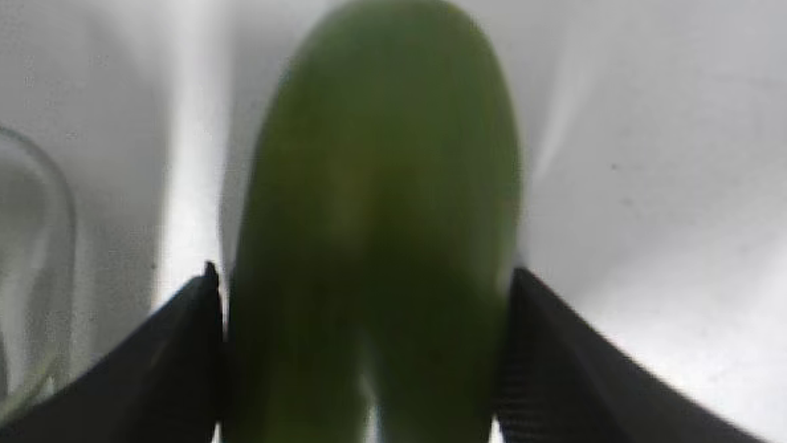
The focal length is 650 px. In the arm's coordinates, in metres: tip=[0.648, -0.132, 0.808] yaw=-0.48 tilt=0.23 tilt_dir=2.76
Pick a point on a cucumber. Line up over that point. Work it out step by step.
Cucumber: at (382, 216)
Where the gripper would land: (360, 316)
Error right in the picture ≈ 0.007 m
Error up in the picture ≈ 0.030 m
Picture right, in the arm's axes = (cos(yaw), sin(yaw)) = (cos(-0.48), sin(-0.48)) = (0.887, -0.462)
Picture up, in the arm's axes = (-sin(yaw), cos(yaw)) = (0.462, 0.887)
Move = error right × picture right + error up × picture up = 0.007 × (0.887, -0.462) + 0.030 × (0.462, 0.887) = (0.020, 0.023) m
New position = tip + move = (0.648, -0.132) + (0.020, 0.023) = (0.668, -0.109) m
Length of the move = √(0.020² + 0.023²) = 0.030 m
Lined up before moving (within 0.02 m)? 0.030 ≥ 0.02, so no
